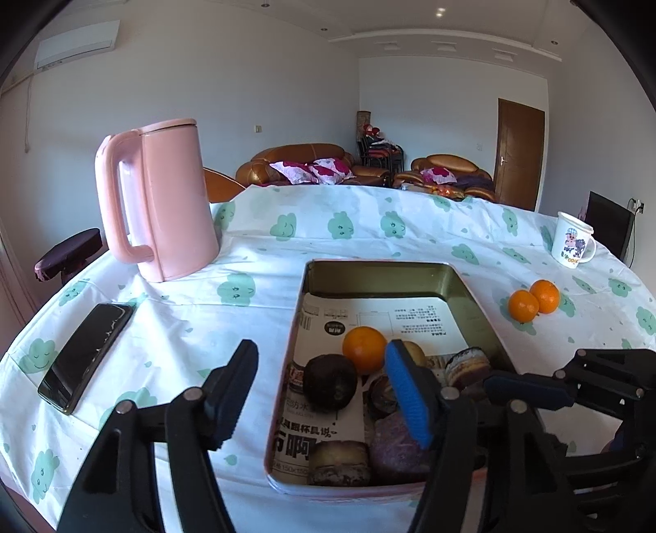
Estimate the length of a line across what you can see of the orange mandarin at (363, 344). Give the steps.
Physical size: about 3.5 cm
Opposite edges: (350, 329), (381, 367)
Apparent size = sqrt((381 - 350)^2 + (367 - 329)^2) = 49 px
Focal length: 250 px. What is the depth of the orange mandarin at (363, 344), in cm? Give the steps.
Depth = focal length * physical size / apparent size = 250 * 3.5 / 49 = 17.9 cm
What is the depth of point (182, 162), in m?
0.264
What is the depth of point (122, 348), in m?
0.188
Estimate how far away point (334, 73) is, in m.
3.112
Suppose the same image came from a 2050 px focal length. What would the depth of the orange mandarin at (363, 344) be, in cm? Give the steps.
Depth = focal length * physical size / apparent size = 2050 * 3.5 / 49 = 146.4 cm
